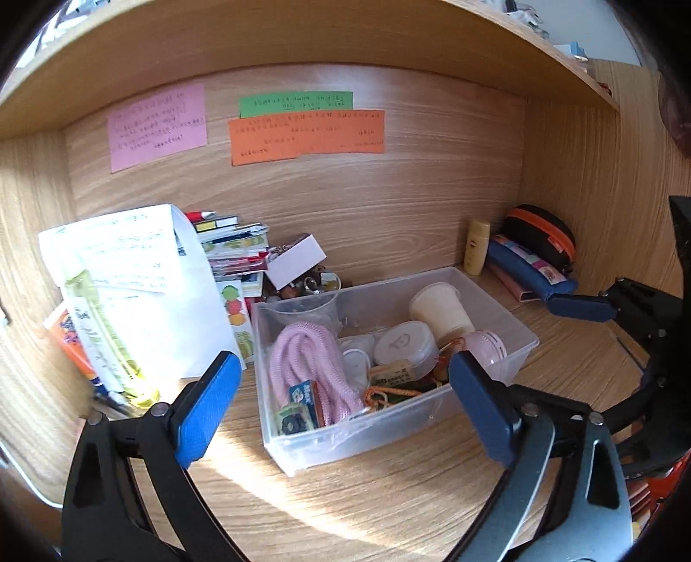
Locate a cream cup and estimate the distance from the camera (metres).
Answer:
[441, 309], 0.285 metres

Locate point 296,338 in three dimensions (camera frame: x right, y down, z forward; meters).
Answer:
(-0.047, 0.055, 0.245)

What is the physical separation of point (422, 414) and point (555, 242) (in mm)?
362

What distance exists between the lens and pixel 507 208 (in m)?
0.460

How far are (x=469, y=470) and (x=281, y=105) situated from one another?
0.441 m

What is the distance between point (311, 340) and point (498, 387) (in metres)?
0.181

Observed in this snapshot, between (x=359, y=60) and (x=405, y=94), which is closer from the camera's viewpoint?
(x=359, y=60)

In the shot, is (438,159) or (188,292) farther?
(438,159)

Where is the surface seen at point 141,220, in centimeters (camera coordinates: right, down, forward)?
(-14.5, -4.2, 14.3)

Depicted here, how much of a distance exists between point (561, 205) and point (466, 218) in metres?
0.196

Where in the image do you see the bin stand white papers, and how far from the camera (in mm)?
(143,281), 169 mm

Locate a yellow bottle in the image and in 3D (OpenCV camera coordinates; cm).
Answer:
(477, 247), at (23.0, -5.8, 42.2)

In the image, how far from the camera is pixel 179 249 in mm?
196

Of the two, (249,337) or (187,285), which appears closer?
(187,285)

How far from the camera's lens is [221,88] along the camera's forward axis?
9.25 inches

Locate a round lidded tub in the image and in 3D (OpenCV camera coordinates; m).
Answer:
(404, 346), at (0.057, 0.065, 0.252)

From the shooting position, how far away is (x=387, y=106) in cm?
31.0

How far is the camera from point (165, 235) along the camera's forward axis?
0.151 metres

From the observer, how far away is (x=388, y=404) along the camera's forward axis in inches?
7.58

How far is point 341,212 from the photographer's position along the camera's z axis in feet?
1.220

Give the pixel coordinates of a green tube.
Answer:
[99, 333]

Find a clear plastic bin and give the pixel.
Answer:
[497,368]

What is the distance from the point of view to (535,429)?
0.052m
